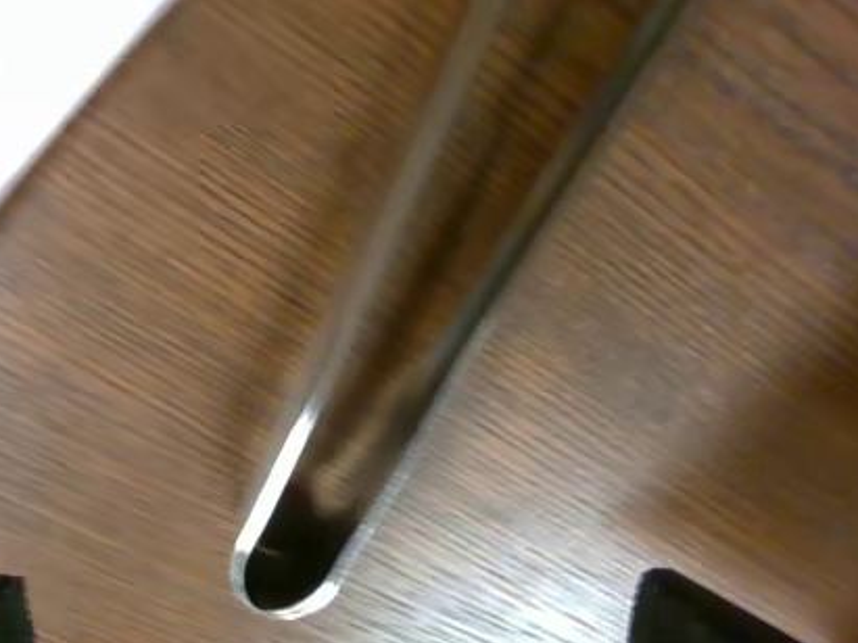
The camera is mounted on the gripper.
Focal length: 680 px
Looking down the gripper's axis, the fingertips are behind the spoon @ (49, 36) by six centimetres.
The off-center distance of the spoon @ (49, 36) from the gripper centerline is five centimetres to the left.
